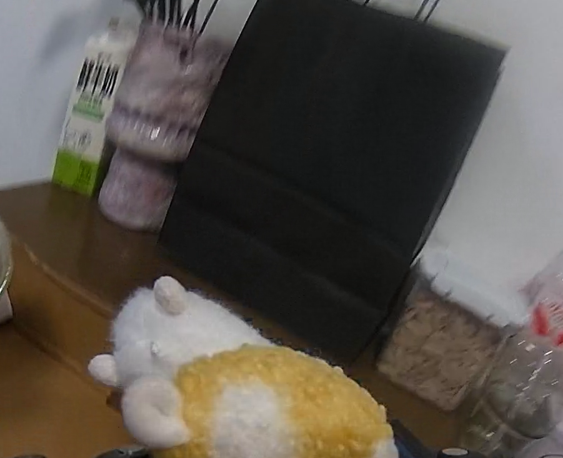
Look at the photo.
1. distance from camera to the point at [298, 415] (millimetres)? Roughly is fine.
100 mm
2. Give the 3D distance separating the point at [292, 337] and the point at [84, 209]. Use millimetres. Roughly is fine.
307 mm
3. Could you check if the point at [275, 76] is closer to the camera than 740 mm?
Yes
